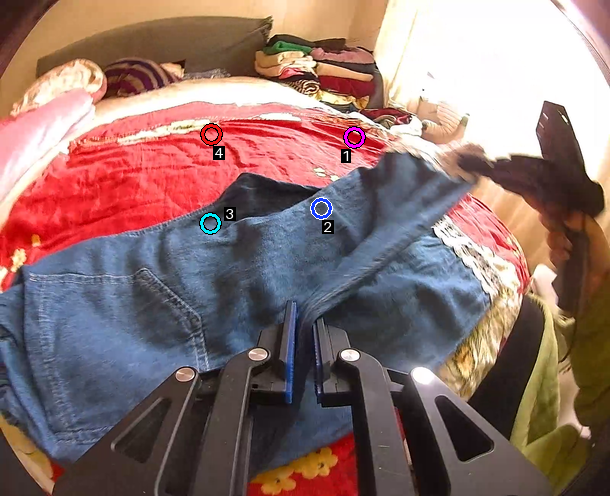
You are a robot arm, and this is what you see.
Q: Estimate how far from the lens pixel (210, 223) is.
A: 7.0in
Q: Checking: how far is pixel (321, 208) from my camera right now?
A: 7.7in
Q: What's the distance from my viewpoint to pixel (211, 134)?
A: 13.5in
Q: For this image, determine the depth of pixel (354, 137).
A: 17.9in
